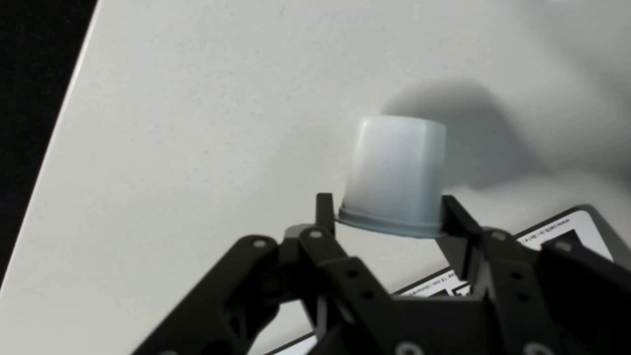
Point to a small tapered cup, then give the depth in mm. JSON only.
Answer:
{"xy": [397, 172], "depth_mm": 147}

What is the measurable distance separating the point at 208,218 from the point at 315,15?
0.402 feet

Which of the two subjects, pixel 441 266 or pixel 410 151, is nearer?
pixel 410 151

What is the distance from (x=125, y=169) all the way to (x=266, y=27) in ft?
0.341

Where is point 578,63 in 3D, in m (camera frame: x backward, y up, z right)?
(-0.172, 0.055, 0.124)

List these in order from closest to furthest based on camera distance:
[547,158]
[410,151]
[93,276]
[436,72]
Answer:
[410,151] < [436,72] < [547,158] < [93,276]

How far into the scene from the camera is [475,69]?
0.171 meters

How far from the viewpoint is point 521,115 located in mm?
184

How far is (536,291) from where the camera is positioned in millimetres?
90

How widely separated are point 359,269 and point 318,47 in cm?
10.7

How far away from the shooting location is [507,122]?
0.186 m

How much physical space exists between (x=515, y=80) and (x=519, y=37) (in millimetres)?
20

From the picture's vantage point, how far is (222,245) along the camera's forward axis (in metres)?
0.217

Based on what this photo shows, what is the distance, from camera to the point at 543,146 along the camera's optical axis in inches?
7.61

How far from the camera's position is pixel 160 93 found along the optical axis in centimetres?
17.1

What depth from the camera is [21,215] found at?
4.065ft

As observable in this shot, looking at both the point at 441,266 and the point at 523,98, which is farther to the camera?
the point at 441,266

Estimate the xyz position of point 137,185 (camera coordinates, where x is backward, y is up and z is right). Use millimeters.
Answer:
(-195, -4, -97)
